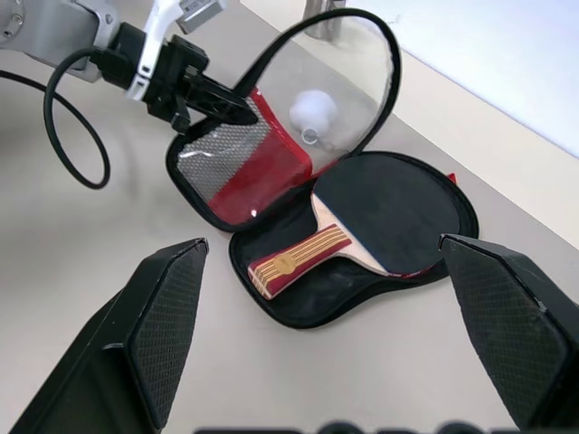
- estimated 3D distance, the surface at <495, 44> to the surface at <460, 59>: 5.0 cm
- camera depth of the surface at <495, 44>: 50.9 cm
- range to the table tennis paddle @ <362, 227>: 35.3 cm
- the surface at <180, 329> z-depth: 8.1 cm
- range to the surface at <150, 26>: 26.1 cm
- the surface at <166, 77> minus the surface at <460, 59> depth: -26.8 cm
